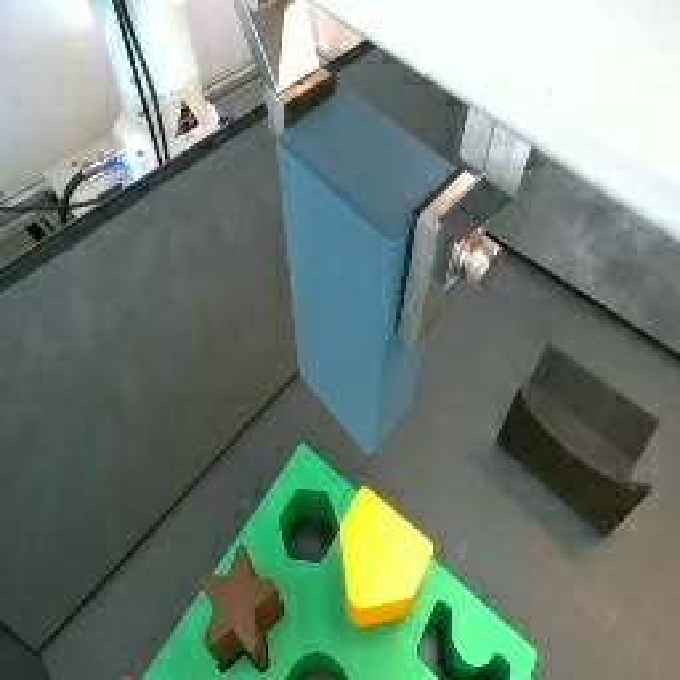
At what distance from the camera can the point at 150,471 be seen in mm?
406

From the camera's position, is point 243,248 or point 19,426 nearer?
point 19,426

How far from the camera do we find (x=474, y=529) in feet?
1.336

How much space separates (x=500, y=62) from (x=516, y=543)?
40.6cm

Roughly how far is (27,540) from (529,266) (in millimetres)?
627

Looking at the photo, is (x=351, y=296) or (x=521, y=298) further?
(x=521, y=298)

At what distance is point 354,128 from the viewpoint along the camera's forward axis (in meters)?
0.137

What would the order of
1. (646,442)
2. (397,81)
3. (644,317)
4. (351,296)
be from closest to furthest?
(351,296), (646,442), (644,317), (397,81)

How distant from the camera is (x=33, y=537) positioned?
0.354 metres

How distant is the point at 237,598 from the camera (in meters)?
0.284

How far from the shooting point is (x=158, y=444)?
41.0 cm

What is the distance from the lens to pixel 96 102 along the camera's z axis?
75.4 centimetres

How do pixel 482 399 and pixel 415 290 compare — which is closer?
pixel 415 290

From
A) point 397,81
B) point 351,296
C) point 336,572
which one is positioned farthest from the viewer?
point 397,81

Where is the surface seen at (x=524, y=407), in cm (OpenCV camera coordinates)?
(18.7, 4.7, 40.1)

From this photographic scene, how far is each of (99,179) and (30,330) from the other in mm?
341

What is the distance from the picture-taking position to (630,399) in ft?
1.432

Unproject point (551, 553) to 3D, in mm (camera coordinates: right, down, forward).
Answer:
(210, 151, 394)

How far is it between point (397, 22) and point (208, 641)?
0.288 m

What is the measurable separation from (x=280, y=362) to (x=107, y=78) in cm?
58.1

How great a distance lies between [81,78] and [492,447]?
80.0 centimetres

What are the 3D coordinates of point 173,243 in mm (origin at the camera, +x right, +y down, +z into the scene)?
(-160, -76, 420)

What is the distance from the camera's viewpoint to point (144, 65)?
0.491m
